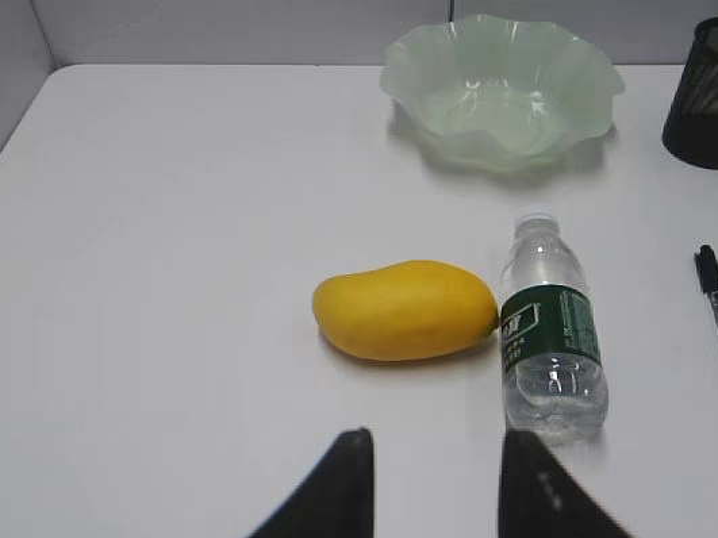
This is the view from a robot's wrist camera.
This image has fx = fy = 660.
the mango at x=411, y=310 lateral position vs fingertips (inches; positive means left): 0.4
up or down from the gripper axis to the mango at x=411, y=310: down
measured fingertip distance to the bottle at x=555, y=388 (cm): 26.4
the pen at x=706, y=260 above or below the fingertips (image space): above
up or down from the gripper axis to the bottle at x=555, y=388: down
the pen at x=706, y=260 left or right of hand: right
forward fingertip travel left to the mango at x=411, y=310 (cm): 27.8
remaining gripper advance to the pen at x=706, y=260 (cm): 38.4
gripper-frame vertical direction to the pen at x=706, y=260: down
